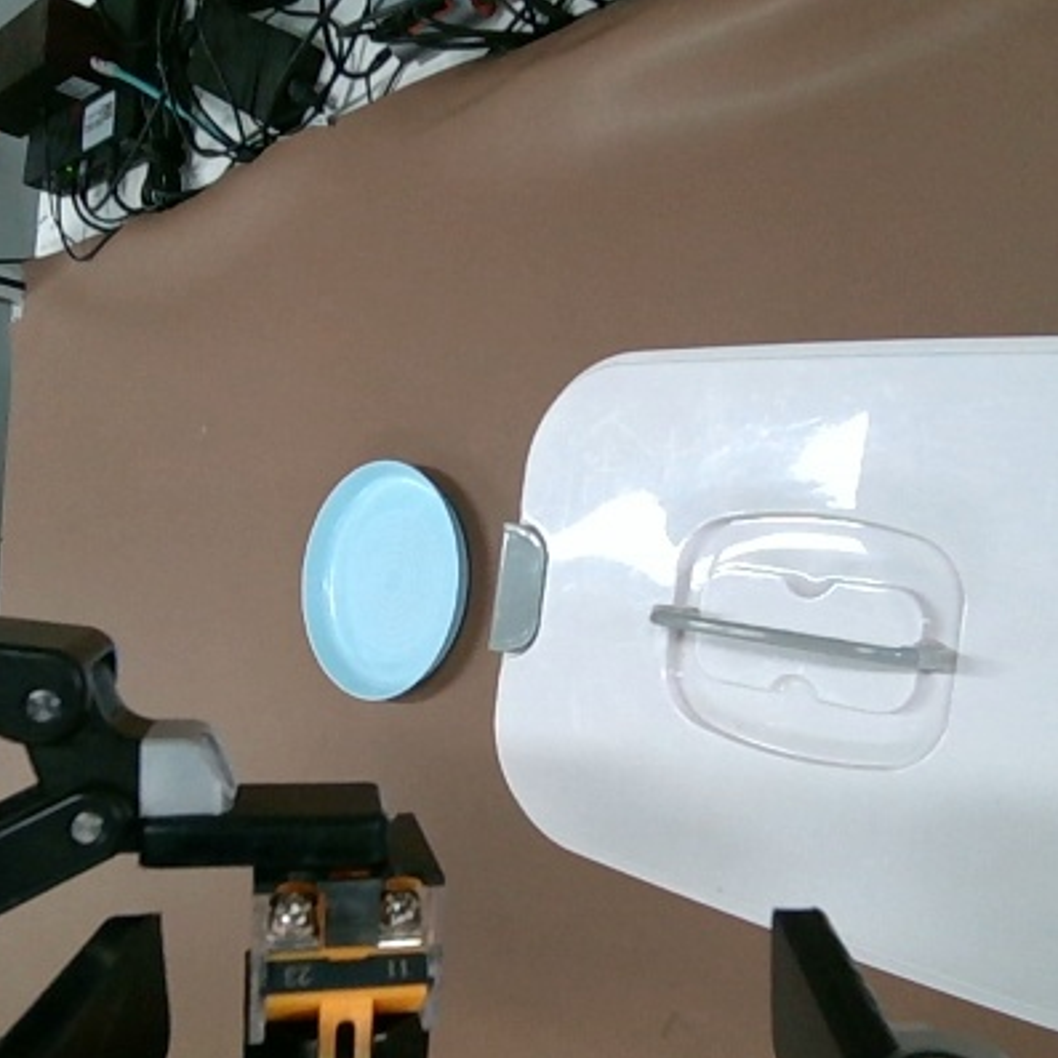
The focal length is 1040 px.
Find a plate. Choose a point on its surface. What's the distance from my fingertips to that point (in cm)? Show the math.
Where the fingertips would meet: at (468, 931), depth ≈ 16.4 cm
Plate: at (385, 584), depth ≈ 79.9 cm
Forward = object depth − fingertip depth = 79.9 − 16.4 = 63.5 cm
Right of the fingertips ≈ -10.6 cm
Down from the fingertips ≈ -3.7 cm
Distance = √(forward² + right² + down²) = √(63.5² + (-10.6)² + (-3.7)²) = 64.5 cm
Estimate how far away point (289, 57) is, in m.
0.944
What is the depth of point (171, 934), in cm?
97.1
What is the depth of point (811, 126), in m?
0.596
